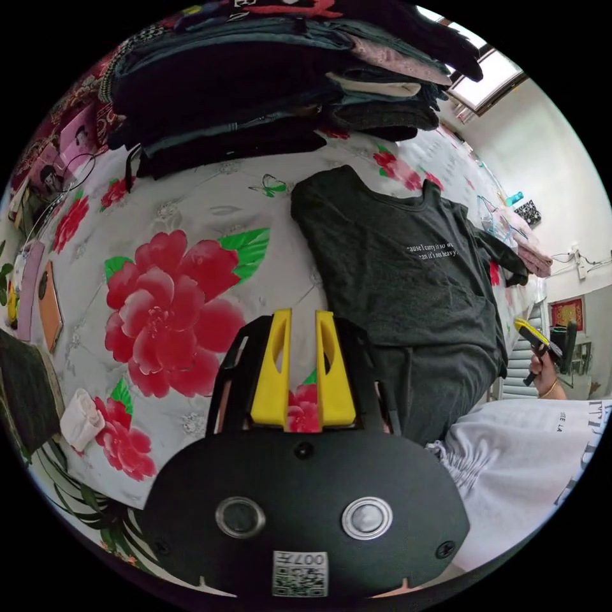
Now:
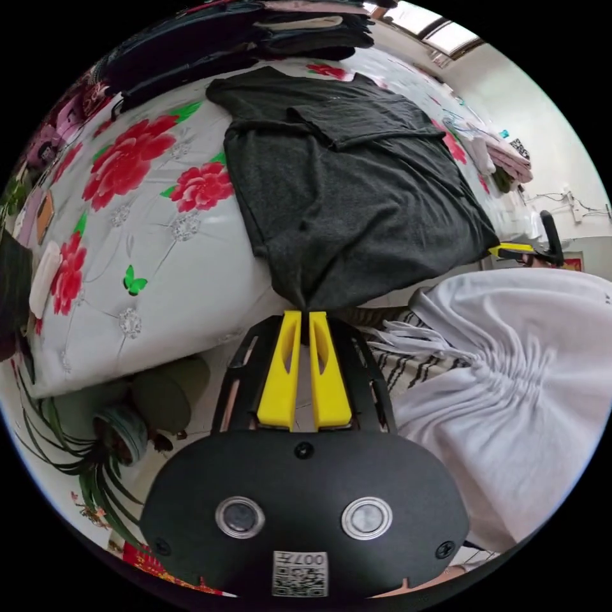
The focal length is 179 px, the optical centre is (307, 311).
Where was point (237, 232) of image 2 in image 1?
hidden
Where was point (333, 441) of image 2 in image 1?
on the gripper
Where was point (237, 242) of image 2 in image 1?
hidden
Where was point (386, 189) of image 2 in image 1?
[444, 388]
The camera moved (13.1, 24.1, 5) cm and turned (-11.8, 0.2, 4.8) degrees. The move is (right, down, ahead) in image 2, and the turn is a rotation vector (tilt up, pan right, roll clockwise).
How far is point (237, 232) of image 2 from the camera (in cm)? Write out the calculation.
Match in image 1: hidden, so can't triangulate
Estimated depth ≈ 17.4 cm
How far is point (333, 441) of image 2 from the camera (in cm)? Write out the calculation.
Match in image 1: it moves with the camera, so can't triangulate
Estimated depth ≈ 4.8 cm
